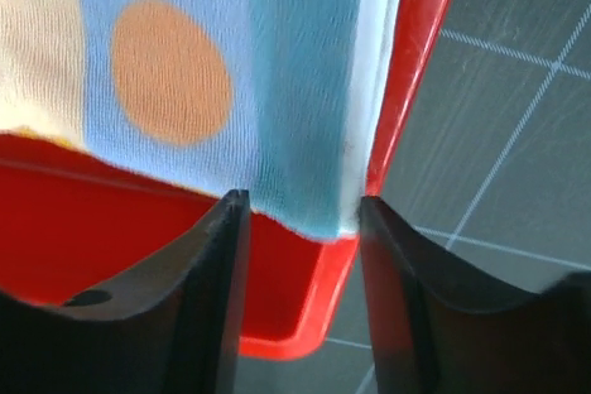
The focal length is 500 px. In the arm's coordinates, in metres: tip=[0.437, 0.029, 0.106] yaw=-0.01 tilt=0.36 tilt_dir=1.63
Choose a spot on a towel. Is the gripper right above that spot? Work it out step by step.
Towel: at (169, 5)
Going straight down, the gripper lands at: (311, 82)
Error right in the image ≈ -0.036 m
Error up in the image ≈ 0.056 m
Image right, in the arm's axes = (cos(yaw), sin(yaw)) = (cos(-0.01), sin(-0.01)) = (1.000, -0.010)
Image up, in the arm's axes = (-sin(yaw), cos(yaw)) = (0.010, 1.000)
Move = error right · image right + error up · image up = -0.036 · (1.000, -0.010) + 0.056 · (0.010, 1.000) = (-0.035, 0.056) m
Goal = tip + move = (0.437, 0.029) + (-0.035, 0.056) = (0.402, 0.085) m
Length of the move = √((-0.035)² + 0.056²) = 0.066 m
Lined up (within 0.02 m)? 0.066 ≥ 0.02, so no
